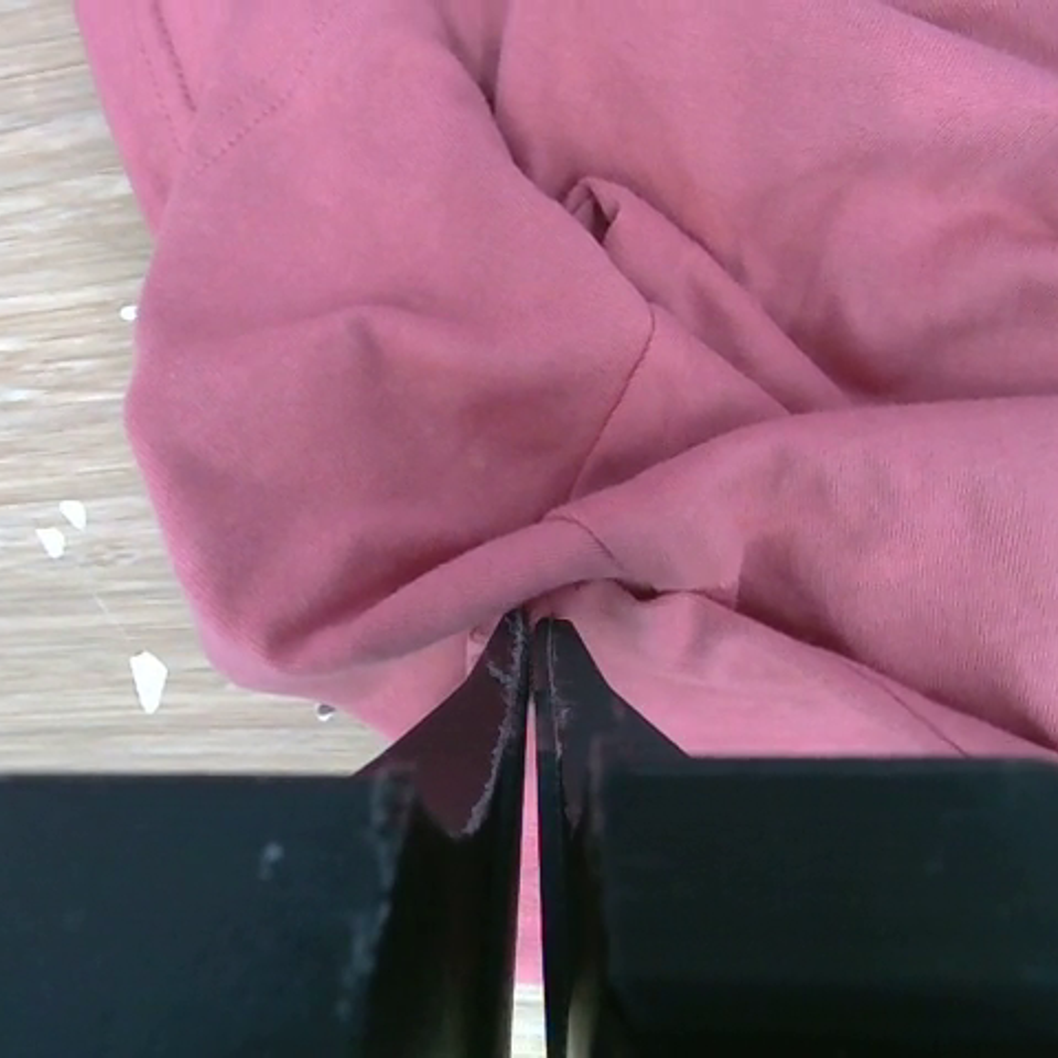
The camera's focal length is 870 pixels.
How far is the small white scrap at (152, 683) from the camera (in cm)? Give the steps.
Physical size ≈ 1.5 cm
Endpoints: (144, 651), (158, 706)
Size in the image = sqrt((158 - 144)^2 + (706 - 651)^2) = 57 px
Distance from the camera = focal length * physical size / size in the image = 870 * 1.5 / 57 = 22.9 cm
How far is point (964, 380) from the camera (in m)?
0.16
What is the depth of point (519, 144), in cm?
15.2
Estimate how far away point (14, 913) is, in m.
0.03
